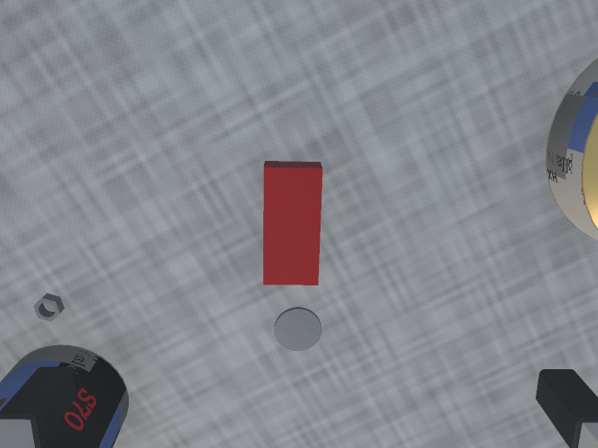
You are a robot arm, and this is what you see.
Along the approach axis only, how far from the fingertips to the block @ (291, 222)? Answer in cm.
About 9.4 centimetres
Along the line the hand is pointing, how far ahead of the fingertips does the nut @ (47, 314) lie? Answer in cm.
About 10.0 centimetres
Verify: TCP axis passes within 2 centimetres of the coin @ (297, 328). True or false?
False
